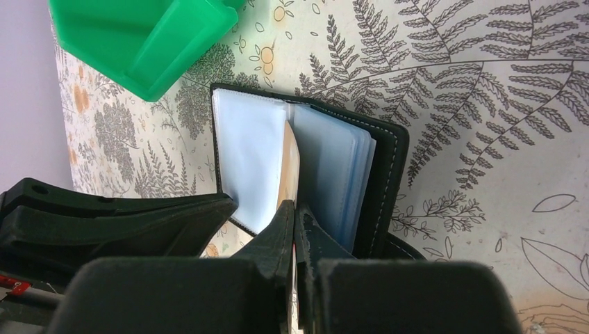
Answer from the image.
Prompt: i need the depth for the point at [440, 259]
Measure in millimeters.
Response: 133 mm, roughly.

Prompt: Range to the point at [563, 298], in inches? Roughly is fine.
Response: Close to 4 in.

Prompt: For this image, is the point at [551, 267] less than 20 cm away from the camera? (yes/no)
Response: yes

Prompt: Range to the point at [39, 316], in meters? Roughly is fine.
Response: 0.15 m or so.

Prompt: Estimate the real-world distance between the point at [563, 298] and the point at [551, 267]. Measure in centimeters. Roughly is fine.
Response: Somewhere around 1 cm.

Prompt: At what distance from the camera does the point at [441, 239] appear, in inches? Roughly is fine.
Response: Depth: 5 in.

